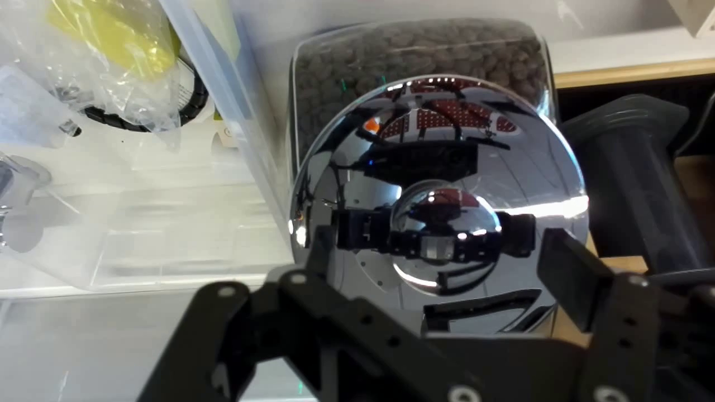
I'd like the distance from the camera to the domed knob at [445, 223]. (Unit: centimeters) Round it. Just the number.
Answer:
17
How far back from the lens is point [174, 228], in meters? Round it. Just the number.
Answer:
0.40
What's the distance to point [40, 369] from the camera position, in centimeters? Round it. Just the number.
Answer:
37
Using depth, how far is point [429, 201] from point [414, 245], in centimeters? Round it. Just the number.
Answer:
2
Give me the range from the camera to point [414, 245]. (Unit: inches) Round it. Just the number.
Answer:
7
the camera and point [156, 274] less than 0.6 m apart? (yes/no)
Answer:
Yes
